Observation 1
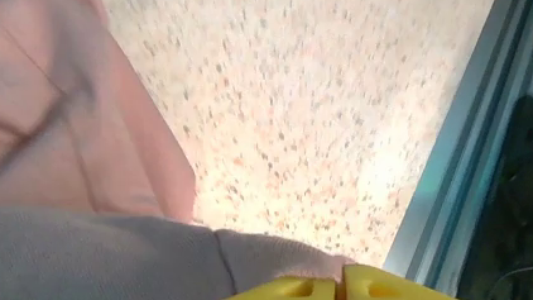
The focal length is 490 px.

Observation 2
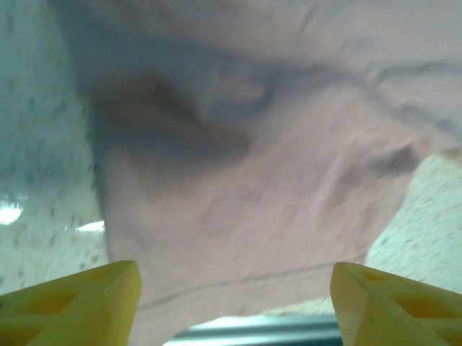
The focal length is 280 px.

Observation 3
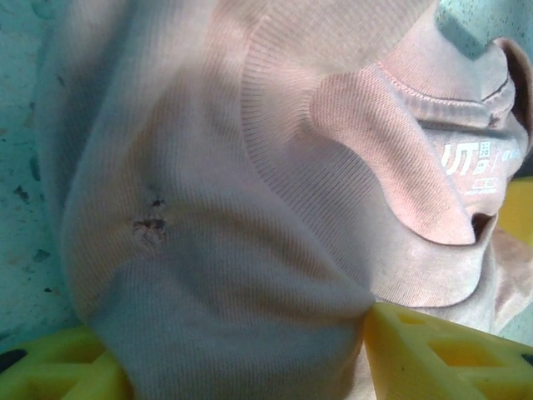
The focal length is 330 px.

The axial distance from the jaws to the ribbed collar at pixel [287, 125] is 2.7 cm.
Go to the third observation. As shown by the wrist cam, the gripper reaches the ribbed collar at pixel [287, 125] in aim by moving up.
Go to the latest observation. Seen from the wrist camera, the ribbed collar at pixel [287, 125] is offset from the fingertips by 0.4 cm right.
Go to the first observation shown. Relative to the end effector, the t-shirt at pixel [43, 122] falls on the left.
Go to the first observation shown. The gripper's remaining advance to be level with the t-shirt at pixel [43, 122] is 11.5 cm.
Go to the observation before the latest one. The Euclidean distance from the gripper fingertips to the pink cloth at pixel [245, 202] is 6.8 cm.
